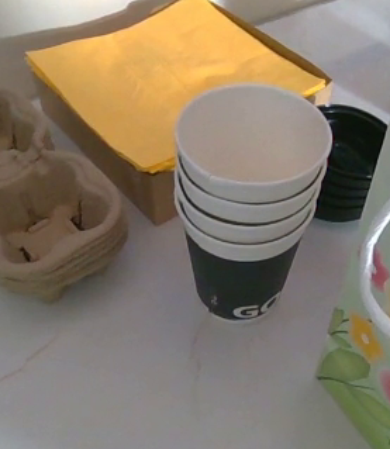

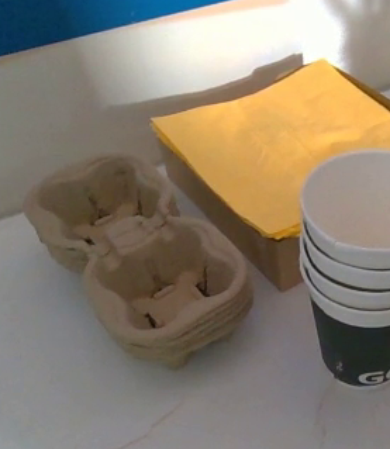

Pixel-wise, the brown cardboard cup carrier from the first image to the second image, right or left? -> right
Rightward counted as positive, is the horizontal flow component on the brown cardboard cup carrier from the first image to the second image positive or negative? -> positive
